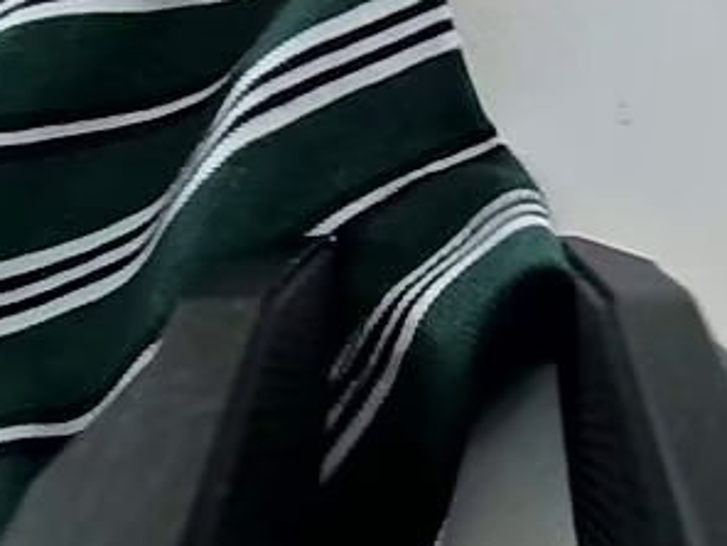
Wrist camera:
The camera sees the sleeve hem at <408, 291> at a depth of 9.1 cm.
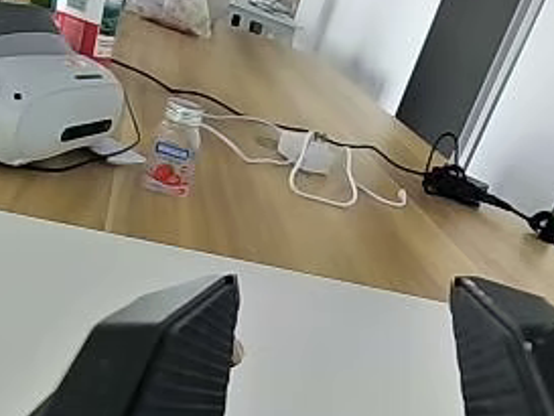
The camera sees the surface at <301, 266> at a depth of 50.2 cm.
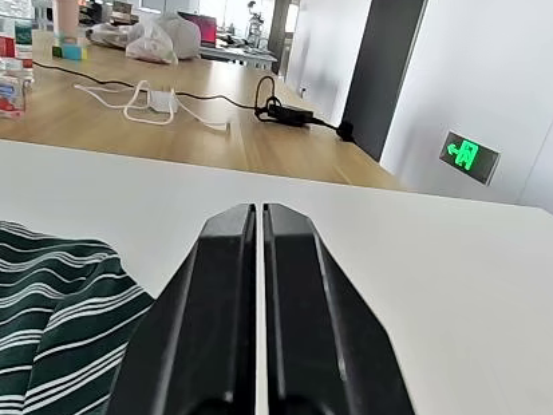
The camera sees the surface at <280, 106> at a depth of 83.9 cm.
